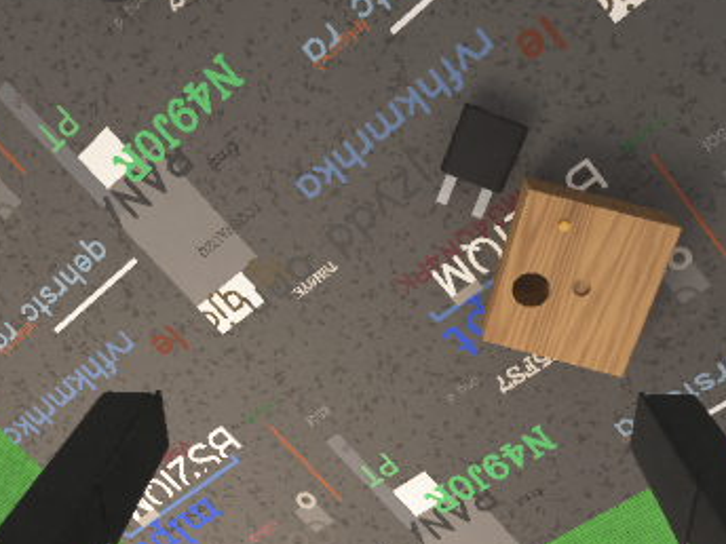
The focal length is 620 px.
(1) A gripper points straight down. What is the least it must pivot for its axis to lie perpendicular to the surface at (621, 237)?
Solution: Approx. 0°
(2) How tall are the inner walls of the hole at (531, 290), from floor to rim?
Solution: Approx. 25 mm
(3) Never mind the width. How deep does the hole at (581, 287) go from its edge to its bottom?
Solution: Approx. 4 mm
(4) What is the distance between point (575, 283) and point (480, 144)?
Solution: Approx. 95 mm
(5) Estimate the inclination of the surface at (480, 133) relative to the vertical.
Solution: Approx. 90°
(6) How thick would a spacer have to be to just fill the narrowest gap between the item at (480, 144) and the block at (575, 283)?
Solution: Approx. 10 mm
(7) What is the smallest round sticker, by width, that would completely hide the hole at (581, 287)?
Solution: Approx. 10 mm
